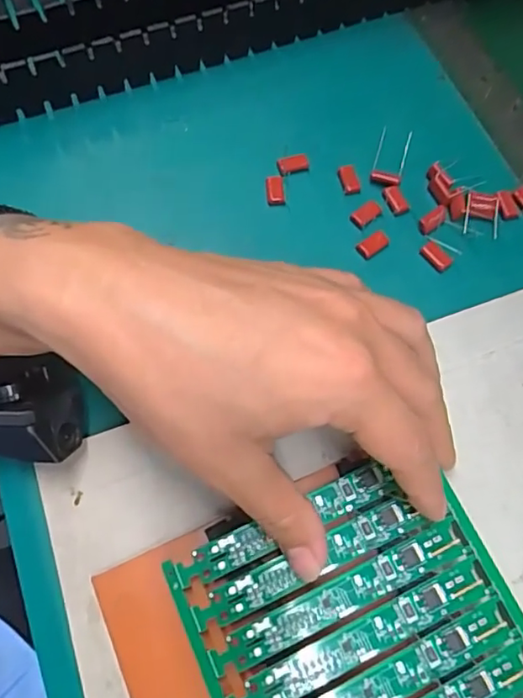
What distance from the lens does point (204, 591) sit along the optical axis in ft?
0.714

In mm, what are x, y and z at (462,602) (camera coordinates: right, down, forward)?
(79, 100, 218)

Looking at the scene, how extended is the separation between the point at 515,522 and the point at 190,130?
0.266 meters

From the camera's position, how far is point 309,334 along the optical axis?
0.575 feet

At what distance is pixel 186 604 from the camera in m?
0.216

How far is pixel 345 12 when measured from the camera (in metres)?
0.341

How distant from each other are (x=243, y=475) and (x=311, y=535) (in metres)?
0.041

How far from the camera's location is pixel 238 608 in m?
0.215

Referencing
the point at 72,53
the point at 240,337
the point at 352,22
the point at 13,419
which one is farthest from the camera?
the point at 352,22

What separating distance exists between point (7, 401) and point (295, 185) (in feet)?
0.606

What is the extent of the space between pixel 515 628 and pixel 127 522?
161 mm

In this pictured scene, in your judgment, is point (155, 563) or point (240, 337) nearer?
point (240, 337)

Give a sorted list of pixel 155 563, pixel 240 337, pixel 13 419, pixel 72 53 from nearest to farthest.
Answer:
pixel 240 337, pixel 13 419, pixel 155 563, pixel 72 53

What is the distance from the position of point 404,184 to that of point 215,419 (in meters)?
0.194

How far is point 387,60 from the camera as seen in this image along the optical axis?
343 millimetres

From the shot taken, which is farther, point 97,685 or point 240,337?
point 97,685

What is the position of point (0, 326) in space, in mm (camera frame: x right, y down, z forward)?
(-91, -8, 193)

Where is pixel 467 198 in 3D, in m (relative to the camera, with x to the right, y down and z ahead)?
(0.110, -0.080, 0.296)

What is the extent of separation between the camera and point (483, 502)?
0.809ft

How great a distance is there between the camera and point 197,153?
31.5 cm

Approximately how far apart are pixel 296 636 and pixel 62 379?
0.139 metres

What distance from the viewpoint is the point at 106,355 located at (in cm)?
16.8
